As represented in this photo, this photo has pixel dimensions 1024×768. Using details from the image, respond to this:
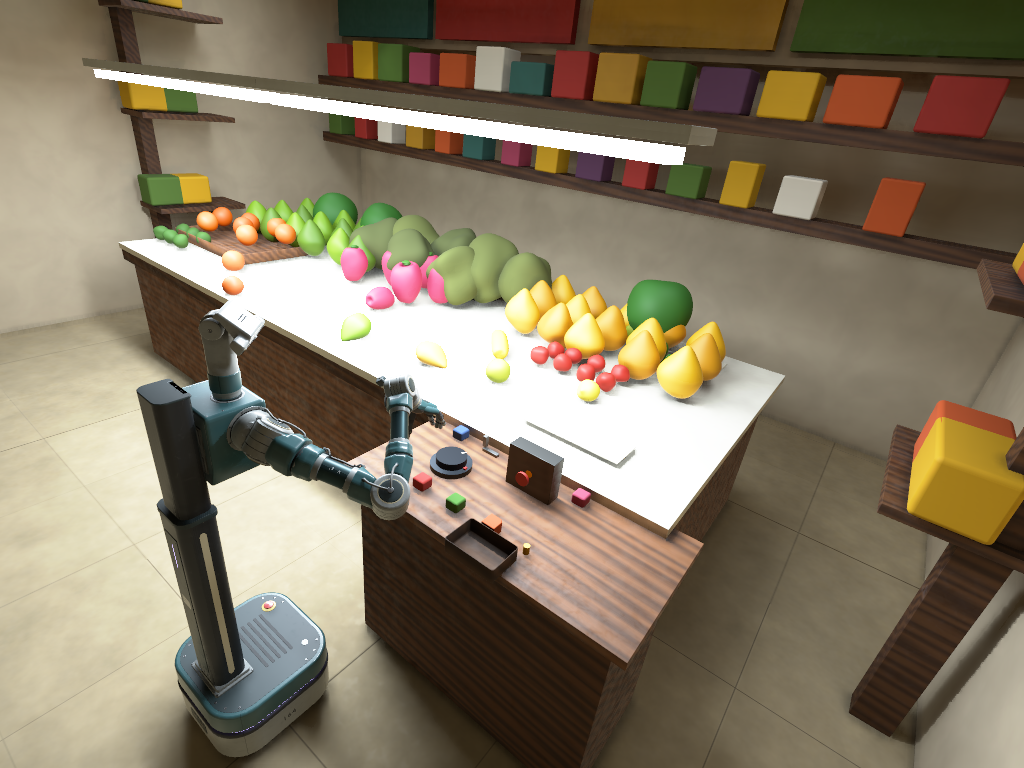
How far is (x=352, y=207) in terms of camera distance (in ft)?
13.96

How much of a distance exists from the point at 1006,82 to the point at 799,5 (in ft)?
4.00

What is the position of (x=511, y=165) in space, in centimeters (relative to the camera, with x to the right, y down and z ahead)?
(-0.4, -175.5, 425.6)

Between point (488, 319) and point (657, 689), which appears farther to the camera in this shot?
point (488, 319)

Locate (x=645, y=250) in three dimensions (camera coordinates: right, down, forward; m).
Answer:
(1.100, -1.100, 4.365)

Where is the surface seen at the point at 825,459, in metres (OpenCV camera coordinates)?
(2.195, 0.529, 3.711)

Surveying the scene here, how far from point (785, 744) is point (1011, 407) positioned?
1996 millimetres

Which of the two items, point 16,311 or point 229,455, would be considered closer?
point 229,455

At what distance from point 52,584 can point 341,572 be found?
3.786 ft

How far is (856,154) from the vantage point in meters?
3.34

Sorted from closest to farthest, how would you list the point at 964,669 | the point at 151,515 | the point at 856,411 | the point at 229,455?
1. the point at 229,455
2. the point at 964,669
3. the point at 151,515
4. the point at 856,411

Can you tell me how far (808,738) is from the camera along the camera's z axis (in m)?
1.96

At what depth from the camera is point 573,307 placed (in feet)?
9.33

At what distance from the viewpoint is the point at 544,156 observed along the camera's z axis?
4.05 m

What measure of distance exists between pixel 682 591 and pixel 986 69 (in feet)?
10.17

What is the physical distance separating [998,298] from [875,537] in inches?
83.44

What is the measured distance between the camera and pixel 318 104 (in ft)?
6.45

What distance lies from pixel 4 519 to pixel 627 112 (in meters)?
4.16

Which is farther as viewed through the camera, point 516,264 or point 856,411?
point 856,411

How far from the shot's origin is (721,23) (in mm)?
3328

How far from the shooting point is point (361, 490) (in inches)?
51.07

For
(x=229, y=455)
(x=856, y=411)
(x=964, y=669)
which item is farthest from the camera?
(x=856, y=411)

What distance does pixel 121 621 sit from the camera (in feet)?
6.85
